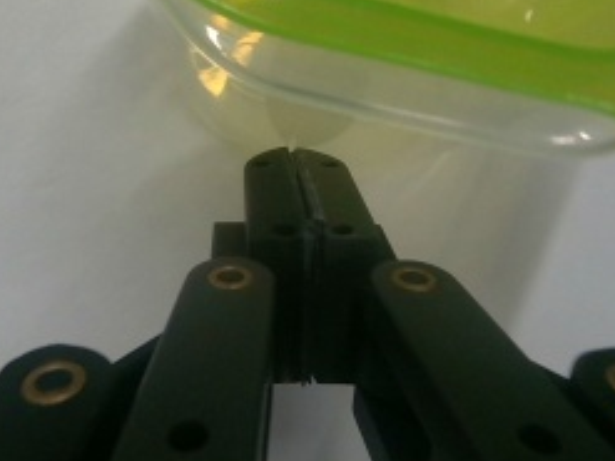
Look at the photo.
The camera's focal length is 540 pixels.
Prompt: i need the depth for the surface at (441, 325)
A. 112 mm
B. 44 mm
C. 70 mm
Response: C

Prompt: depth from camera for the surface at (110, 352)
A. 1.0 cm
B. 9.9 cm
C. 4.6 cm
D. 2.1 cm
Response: B

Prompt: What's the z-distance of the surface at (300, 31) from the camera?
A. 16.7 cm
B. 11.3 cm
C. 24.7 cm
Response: B

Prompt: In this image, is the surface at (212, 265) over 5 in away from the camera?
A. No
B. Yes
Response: A

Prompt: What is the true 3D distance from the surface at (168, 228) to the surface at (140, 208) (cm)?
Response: 0.7 cm

